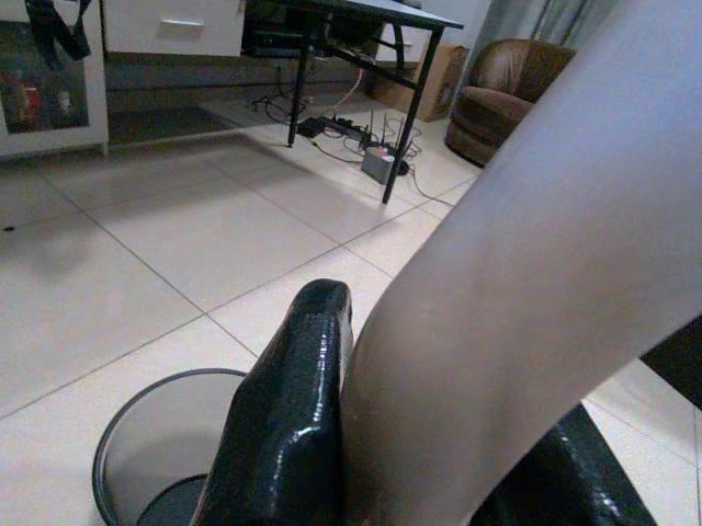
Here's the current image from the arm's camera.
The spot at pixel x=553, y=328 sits 6.0 cm from the camera.
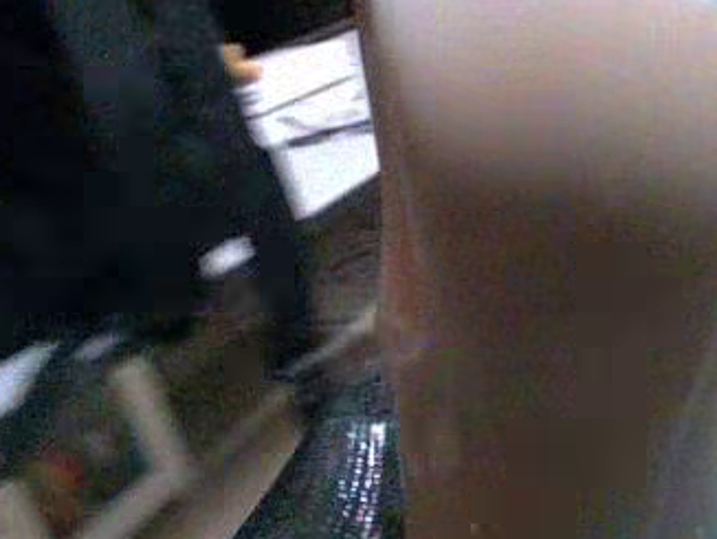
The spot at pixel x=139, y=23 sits 49.3 cm from the camera.
